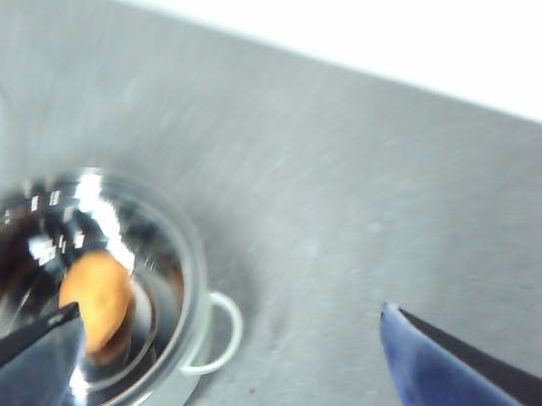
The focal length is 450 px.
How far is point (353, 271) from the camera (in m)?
0.542
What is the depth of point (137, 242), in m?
0.460
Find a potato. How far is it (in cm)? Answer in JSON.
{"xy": [95, 298], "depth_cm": 40.3}
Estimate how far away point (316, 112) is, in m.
0.675
